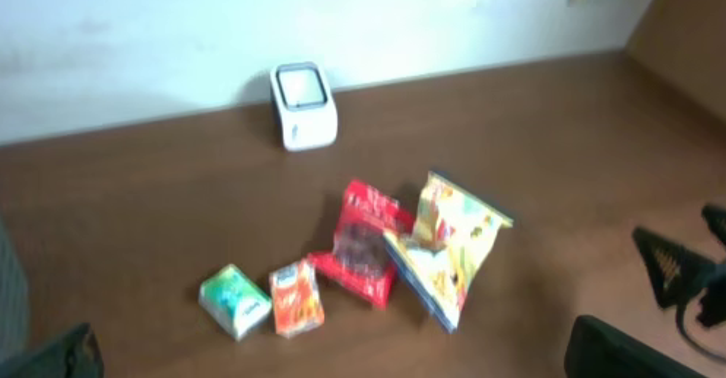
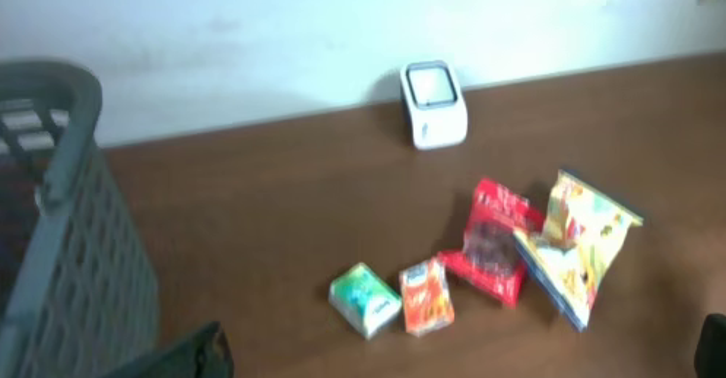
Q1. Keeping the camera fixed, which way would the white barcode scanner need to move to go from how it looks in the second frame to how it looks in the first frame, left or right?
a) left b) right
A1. a

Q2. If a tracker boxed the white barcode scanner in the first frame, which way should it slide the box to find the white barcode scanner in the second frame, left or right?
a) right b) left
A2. a

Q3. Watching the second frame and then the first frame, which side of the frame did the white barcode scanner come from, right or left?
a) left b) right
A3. b

